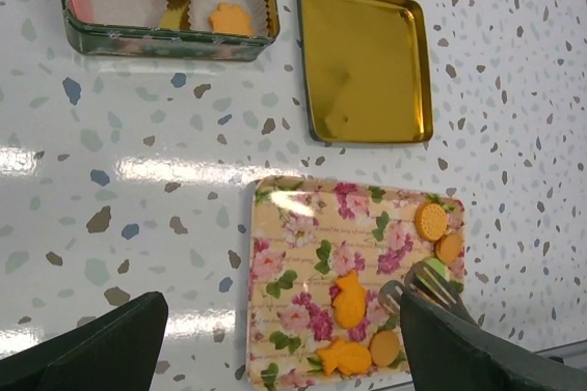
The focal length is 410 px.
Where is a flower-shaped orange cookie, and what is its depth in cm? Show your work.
Position in the image: (229, 19)
Opposite edges: (210, 16), (249, 20)
Size in pixels = sqrt((249 - 210)^2 + (20 - 16)^2) = 39 px
Actual size ≈ 3.7 cm
Distance from the camera = focal length * actual size / size in pixels = 410 * 3.7 / 39 = 38.9 cm
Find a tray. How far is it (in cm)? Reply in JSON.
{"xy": [365, 48], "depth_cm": 47.2}
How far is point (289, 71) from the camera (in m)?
0.425
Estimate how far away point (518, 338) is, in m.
0.609
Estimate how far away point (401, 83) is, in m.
0.499
